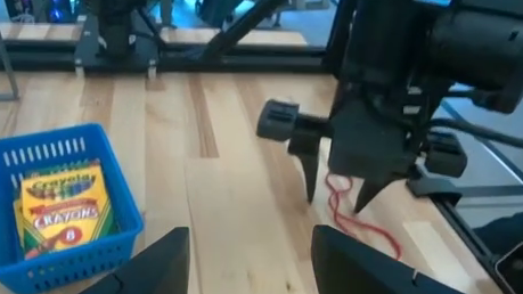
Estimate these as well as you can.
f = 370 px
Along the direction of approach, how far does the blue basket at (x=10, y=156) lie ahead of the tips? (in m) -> approximately 0.238 meters
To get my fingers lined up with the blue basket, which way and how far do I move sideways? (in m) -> 0.213 meters left
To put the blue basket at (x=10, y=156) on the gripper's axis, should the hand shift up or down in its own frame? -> down
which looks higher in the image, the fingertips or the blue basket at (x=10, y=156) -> the blue basket at (x=10, y=156)
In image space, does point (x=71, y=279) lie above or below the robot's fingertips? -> below
